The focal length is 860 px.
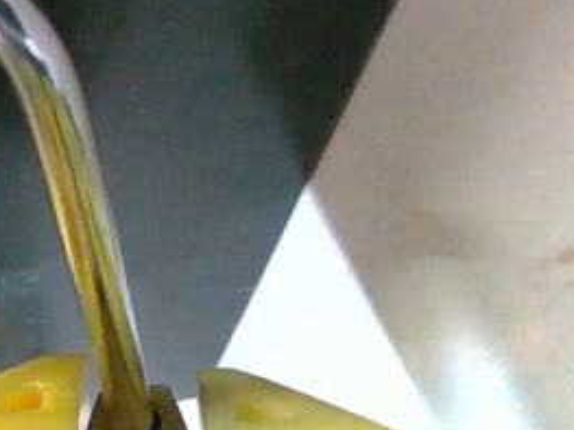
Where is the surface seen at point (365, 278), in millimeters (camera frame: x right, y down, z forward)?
(9, 7, 110)

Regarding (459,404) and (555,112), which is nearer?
(555,112)

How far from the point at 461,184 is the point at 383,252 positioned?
1.8 cm

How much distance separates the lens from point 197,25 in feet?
0.29

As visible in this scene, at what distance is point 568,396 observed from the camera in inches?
3.24

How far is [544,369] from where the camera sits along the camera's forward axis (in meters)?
0.08

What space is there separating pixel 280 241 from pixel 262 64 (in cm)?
3.8

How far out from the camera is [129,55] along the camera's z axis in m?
0.09

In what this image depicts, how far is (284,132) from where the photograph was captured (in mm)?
109

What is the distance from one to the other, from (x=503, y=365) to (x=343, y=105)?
0.115 ft

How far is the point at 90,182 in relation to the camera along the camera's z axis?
0.251 ft

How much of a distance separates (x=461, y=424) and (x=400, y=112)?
0.03 metres

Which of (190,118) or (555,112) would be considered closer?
(555,112)

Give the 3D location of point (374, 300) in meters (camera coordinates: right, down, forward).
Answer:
(0.010, 0.010, 0.109)

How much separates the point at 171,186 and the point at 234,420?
0.04 meters

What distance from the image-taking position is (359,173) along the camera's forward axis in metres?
0.11

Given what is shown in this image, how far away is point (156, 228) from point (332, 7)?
1.63 inches

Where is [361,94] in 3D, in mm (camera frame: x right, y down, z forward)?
(9, -14, 103)

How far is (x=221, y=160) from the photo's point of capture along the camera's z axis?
110 millimetres

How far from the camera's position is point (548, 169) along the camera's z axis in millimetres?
78
